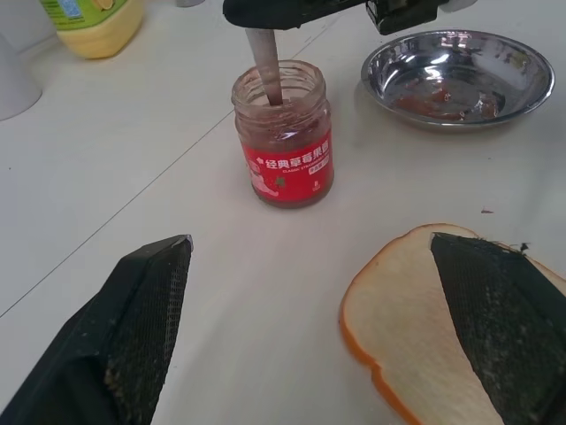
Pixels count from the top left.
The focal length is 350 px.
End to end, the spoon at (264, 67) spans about 4 centimeters.
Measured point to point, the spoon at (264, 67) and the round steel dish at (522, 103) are 21 centimeters apart.
